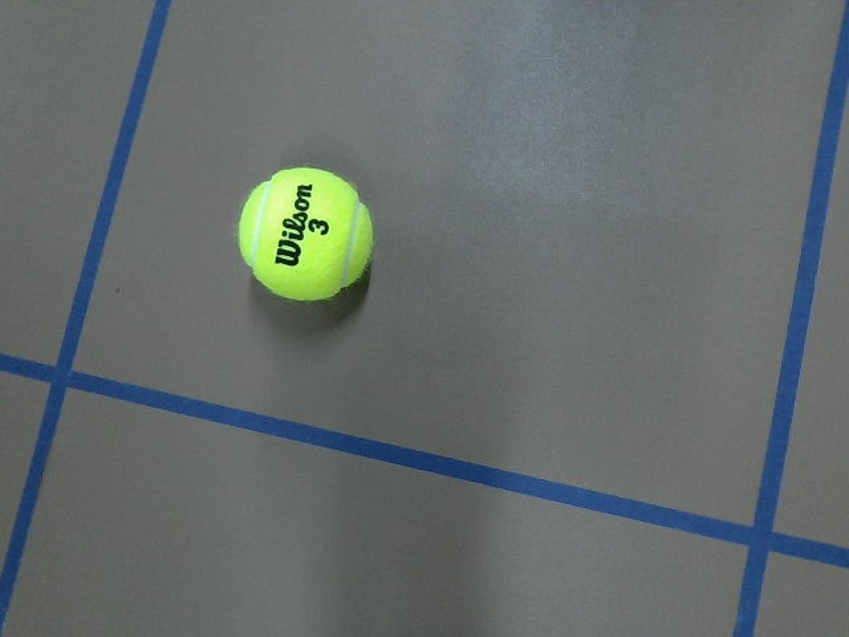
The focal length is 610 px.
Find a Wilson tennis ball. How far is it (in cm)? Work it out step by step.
Position in the image: (305, 224)
Opposite edges: (269, 179), (342, 288)
Size in pixels = √((342 − 269)² + (288 − 179)²) = 131 px
Physical size ≈ 6.5 cm
Distance = focal length × physical size / size in pixels = 610 × 6.5 / 131 = 30.3 cm
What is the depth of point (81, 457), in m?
0.36
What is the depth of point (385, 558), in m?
0.34
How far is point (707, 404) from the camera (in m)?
0.33
